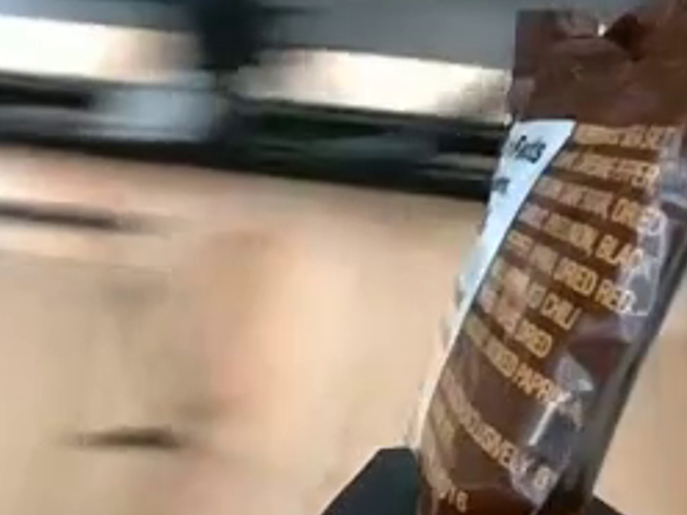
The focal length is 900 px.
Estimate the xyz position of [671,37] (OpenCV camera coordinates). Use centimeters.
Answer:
(3.1, -2.1, 8.7)

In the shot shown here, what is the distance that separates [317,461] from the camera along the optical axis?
1.736 feet

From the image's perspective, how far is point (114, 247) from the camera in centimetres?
64.9

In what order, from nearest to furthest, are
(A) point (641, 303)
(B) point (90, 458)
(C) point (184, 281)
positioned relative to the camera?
1. (A) point (641, 303)
2. (B) point (90, 458)
3. (C) point (184, 281)

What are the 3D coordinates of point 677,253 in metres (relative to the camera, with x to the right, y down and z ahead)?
(0.028, 0.000, 0.076)

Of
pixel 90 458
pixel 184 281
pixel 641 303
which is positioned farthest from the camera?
pixel 184 281

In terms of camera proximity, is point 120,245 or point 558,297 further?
point 120,245

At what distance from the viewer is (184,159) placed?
2.362 feet

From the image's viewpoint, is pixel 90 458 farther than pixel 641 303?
Yes

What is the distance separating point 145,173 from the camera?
28.08 inches

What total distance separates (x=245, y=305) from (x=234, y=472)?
0.133 meters

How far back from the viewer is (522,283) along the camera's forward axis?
3.43 inches

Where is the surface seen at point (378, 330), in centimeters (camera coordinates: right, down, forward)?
(2.3, 5.0, 60.7)

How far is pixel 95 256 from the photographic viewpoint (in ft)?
2.108

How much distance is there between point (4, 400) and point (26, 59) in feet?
1.141

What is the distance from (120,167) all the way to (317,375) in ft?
0.836

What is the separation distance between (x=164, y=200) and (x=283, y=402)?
0.212 m

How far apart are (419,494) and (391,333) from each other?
0.523 metres

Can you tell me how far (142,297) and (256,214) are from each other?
117 millimetres

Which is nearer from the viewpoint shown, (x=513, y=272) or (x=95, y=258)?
(x=513, y=272)

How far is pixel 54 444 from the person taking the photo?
0.525 m

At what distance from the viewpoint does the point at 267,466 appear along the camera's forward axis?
524 millimetres

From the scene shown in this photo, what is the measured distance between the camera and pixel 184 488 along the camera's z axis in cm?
50.9
